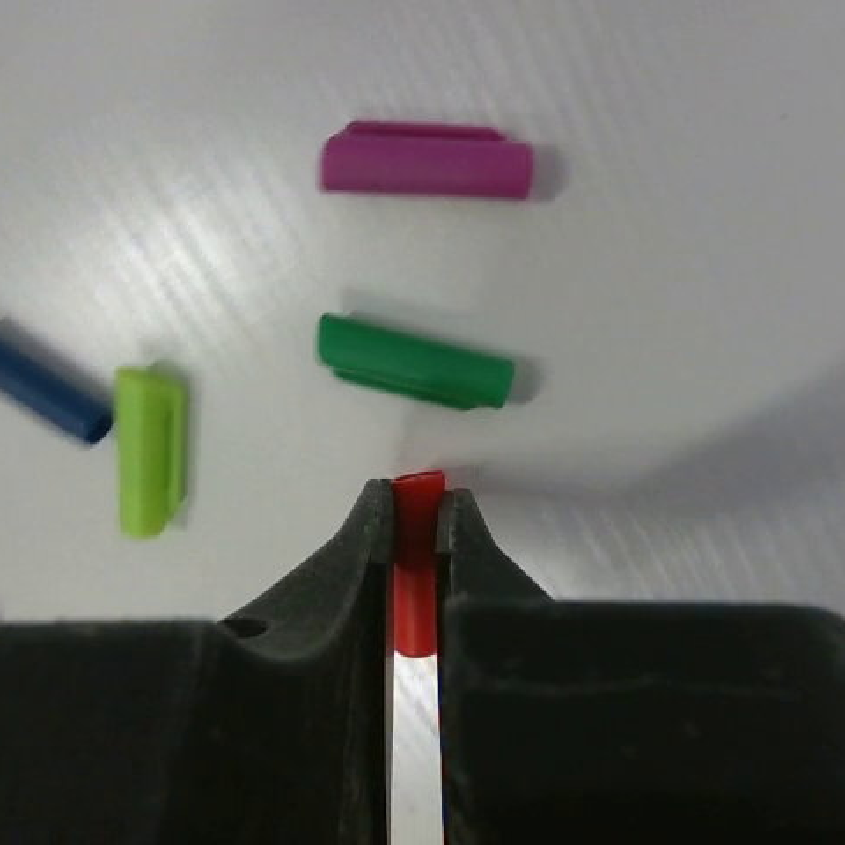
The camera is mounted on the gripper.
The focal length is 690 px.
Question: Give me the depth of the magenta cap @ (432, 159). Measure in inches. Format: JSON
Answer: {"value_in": 5.2}

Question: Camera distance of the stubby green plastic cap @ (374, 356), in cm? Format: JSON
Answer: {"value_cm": 14.5}

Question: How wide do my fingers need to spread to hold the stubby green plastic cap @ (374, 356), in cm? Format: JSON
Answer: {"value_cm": 1.3}

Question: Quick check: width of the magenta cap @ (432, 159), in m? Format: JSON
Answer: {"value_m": 0.014}

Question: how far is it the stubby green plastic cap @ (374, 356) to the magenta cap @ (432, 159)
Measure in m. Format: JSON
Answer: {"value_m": 0.041}

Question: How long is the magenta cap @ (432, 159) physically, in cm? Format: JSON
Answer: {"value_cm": 4.1}

